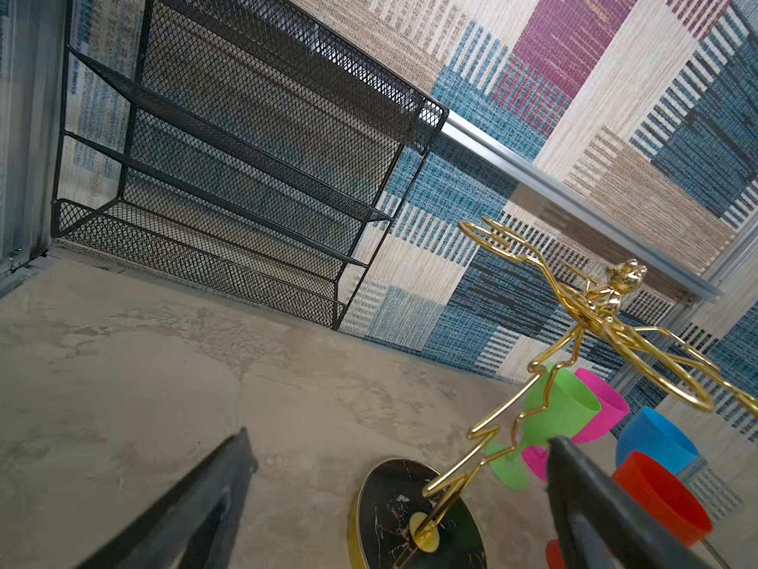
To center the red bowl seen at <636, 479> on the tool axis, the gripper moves 26.0 centimetres right and 25.7 centimetres down.
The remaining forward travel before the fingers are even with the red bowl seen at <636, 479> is 15.2 centimetres.
